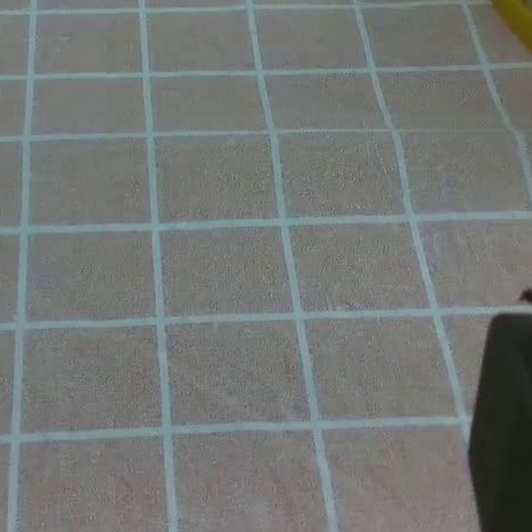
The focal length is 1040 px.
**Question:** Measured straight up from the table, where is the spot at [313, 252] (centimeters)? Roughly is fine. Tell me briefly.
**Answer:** It's 0 cm up.

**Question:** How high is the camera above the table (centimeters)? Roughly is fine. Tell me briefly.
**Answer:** It's 31 cm up.

